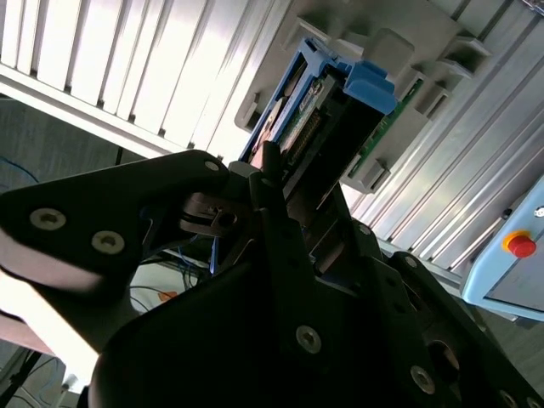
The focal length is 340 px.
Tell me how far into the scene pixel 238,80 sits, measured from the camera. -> 392 mm
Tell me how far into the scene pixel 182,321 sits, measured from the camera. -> 65 mm
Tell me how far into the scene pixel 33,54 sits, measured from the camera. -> 383 mm
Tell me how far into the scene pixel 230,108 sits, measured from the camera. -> 408 mm
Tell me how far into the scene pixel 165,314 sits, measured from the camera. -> 65 mm
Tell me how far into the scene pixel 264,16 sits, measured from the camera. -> 358 mm
